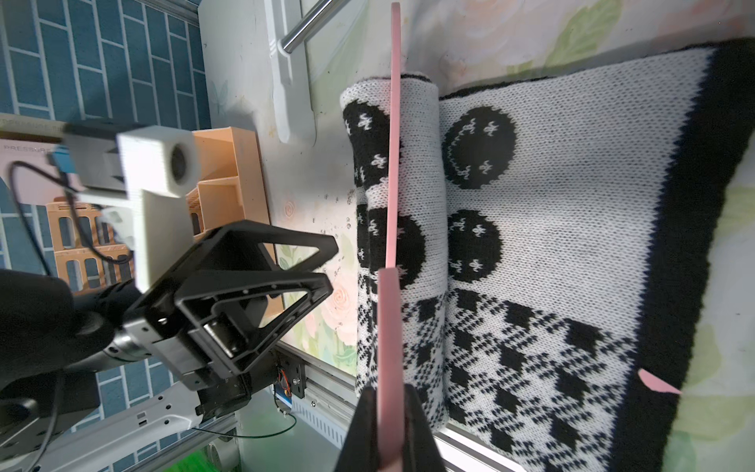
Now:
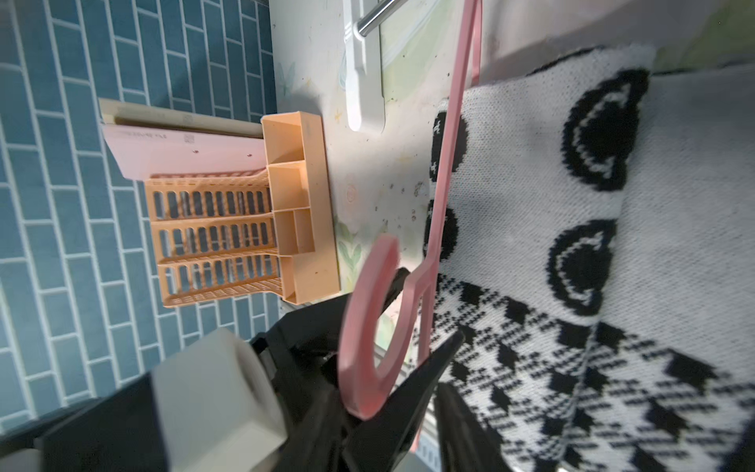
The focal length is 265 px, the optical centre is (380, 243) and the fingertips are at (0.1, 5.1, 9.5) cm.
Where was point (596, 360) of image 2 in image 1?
[513, 340]
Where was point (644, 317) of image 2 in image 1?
[545, 292]
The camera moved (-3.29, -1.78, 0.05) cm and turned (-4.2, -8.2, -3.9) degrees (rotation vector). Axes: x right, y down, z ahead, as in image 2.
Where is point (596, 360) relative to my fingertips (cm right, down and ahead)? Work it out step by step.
Same point in image 1: (513, 340)
Lens distortion: small
Without the rotation = (513, 340) rotated by (4.2, 8.2, 3.9) degrees = (553, 336)
Shift in x = 553 − 596 = -43 px
Pixels from centre = 553 − 380 = 173 px
Depth = (focal length × move right − pixels from centre × move ahead) / shift = (265 × (-3.29) − 173 × 0.05) / (-43) = (-871.85 − 8.65) / (-43) = -880.5 / (-43) = 20.5 cm
Right of the camera ≈ 16.7 cm
Down from the camera ≈ 8.4 cm
Offset = (right, down, depth) − fingertips = (16.7, 8.4, 20.5) − (0.1, 5.1, 9.5) = (16.6, 3.3, 11.0) cm
Would closing now pinch that exact spot? no
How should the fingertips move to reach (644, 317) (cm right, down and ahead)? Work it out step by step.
Same point in image 1: (545, 292)
Lens distortion: small
Without the rotation = (545, 292) rotated by (4.2, 8.2, 3.9) degrees = (597, 290)
Shift in x = 597 − 644 = -47 px
Pixels from centre = 597 − 380 = 217 px
Depth = (focal length × move right − pixels from centre × move ahead) / shift = (265 × (-3.29) − 217 × 0.05) / (-47) = (-871.85 − 10.85) / (-47) = -882.7 / (-47) = 18.8 cm
Right of the camera ≈ 18.8 cm
Down from the camera ≈ 4.8 cm
Offset = (right, down, depth) − fingertips = (18.8, 4.8, 18.8) − (0.1, 5.1, 9.5) = (18.7, -0.3, 9.3) cm
Would closing now pinch that exact spot? no
